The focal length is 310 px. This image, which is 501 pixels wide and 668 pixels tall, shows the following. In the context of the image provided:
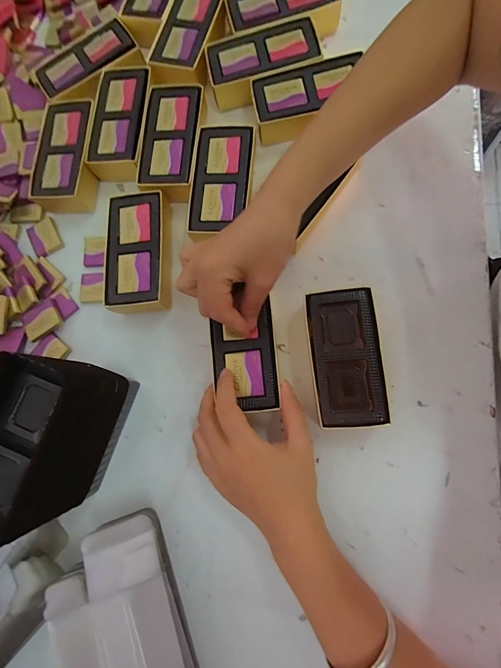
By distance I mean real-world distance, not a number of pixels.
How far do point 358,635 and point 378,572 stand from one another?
0.058m

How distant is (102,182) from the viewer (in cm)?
35.0

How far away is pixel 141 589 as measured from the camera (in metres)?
0.236

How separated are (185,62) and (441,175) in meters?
0.291

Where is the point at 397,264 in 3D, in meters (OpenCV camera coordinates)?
(0.140, -0.066, 0.297)

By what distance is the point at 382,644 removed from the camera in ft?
0.676

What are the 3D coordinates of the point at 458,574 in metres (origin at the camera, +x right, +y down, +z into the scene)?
(0.164, 0.191, 0.247)

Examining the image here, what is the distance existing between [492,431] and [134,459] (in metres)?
0.317

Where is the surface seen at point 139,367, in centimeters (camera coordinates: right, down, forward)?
(-11.2, 3.4, 31.4)

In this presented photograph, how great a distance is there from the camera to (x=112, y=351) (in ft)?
1.048

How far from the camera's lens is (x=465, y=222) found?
29.5 centimetres

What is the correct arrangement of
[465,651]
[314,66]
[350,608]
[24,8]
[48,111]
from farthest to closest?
[24,8] → [48,111] → [314,66] → [465,651] → [350,608]

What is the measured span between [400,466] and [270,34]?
1.447 feet

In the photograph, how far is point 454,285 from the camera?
286mm

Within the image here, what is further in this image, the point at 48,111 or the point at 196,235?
the point at 48,111

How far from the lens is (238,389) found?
10.47 inches

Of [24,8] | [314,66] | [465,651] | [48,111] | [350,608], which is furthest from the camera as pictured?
[24,8]

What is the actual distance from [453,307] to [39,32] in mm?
593

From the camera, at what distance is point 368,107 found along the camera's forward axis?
0.252m

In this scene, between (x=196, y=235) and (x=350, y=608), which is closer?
(x=350, y=608)

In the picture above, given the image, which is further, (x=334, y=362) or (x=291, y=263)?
(x=291, y=263)

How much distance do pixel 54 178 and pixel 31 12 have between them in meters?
0.272

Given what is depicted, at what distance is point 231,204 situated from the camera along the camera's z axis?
294 mm
